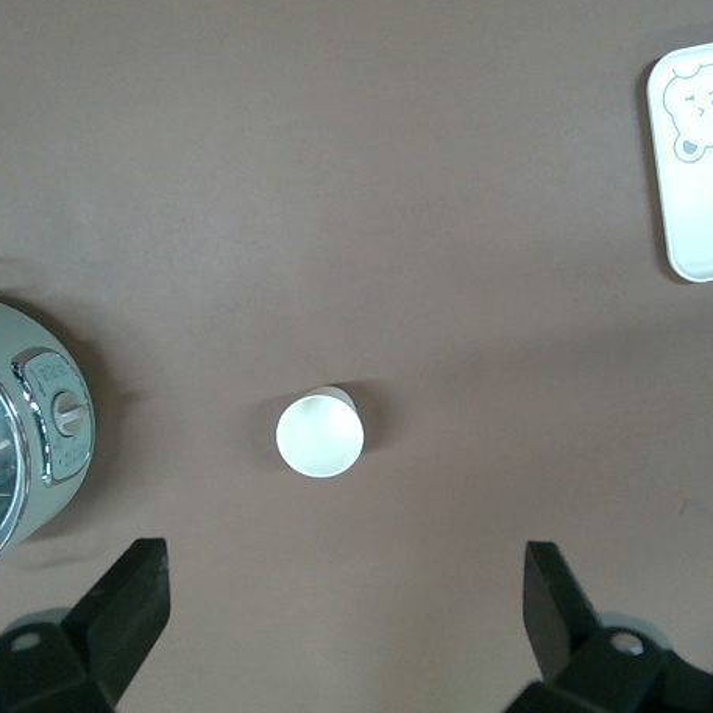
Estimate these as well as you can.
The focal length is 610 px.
Give the cup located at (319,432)'s coordinates in the camera frame, in metres, with axes x forward, y left, z up.
(0.532, 0.057, -0.077)

